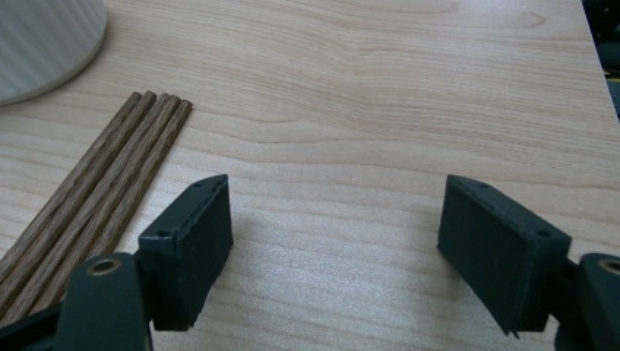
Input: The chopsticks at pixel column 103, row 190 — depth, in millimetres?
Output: 109 millimetres.
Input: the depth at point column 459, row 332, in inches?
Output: 3.6 inches.
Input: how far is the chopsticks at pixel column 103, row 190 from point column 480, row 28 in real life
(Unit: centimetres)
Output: 18.2 centimetres.
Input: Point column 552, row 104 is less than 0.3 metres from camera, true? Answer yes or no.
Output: Yes.
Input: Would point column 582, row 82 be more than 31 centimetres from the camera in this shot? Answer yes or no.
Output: No.
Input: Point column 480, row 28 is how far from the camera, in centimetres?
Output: 15.7 centimetres.
